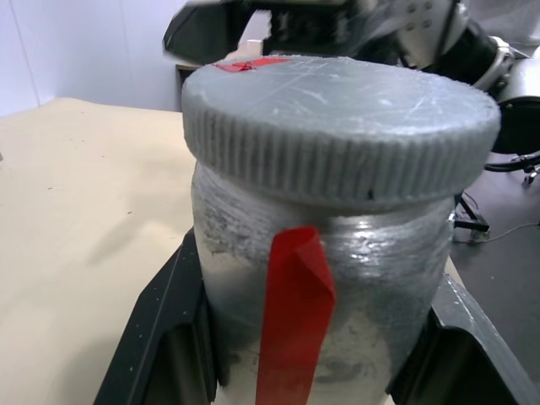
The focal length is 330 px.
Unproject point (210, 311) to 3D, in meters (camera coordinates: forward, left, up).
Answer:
(0.064, 0.011, -0.021)

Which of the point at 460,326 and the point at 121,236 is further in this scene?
the point at 121,236

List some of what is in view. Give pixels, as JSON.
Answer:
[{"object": "lid", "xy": [337, 126]}]

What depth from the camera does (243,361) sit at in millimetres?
62

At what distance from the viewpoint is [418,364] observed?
0.063 m

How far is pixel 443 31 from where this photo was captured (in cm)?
24.6

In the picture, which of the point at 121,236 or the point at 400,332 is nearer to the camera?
the point at 400,332

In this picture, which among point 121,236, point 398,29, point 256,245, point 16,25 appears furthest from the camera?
point 16,25

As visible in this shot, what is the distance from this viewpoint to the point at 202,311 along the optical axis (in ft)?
0.200

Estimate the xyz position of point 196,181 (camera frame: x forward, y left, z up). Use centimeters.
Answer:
(6.0, 1.3, 0.4)

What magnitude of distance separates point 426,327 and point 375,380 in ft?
0.045

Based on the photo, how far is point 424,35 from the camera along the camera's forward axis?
0.794ft

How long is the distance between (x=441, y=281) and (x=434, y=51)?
0.249 meters

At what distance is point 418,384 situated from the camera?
0.064 metres

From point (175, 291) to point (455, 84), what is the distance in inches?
2.73

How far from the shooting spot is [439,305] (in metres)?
0.063

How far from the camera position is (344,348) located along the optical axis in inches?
2.24
